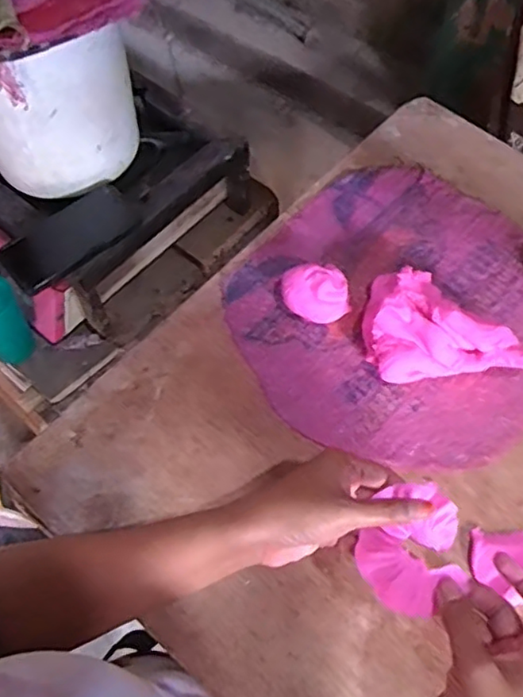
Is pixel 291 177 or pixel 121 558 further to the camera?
pixel 291 177

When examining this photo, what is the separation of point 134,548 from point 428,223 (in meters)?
0.467

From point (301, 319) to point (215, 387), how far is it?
0.368 ft

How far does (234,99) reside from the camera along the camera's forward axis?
106.4cm

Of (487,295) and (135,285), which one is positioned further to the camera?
(135,285)

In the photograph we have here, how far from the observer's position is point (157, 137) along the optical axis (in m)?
0.880

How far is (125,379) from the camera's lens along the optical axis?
0.591 metres

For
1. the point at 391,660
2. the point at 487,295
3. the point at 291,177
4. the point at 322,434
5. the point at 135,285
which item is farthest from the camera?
the point at 291,177

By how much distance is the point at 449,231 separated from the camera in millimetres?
676

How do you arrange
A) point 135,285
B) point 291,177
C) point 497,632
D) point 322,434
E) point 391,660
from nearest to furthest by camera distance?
1. point 497,632
2. point 391,660
3. point 322,434
4. point 135,285
5. point 291,177

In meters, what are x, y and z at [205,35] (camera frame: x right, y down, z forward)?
(-0.096, -0.532, 1.053)

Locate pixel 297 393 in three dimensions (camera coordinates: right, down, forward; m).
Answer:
(0.034, 0.042, 0.584)

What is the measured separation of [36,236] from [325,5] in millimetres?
621

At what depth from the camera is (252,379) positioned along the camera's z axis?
59.0cm

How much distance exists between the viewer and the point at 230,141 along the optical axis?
0.835 meters

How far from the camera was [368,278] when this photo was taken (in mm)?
647

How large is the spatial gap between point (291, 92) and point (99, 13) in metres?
0.514

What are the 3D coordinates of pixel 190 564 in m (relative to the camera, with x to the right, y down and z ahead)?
(-0.048, 0.145, 0.413)

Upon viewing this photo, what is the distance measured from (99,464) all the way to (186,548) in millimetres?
172

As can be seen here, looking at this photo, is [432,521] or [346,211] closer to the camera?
[432,521]

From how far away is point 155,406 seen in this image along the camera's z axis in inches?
22.78

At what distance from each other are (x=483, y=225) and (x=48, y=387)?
58.6cm

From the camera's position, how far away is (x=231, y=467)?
0.551 meters
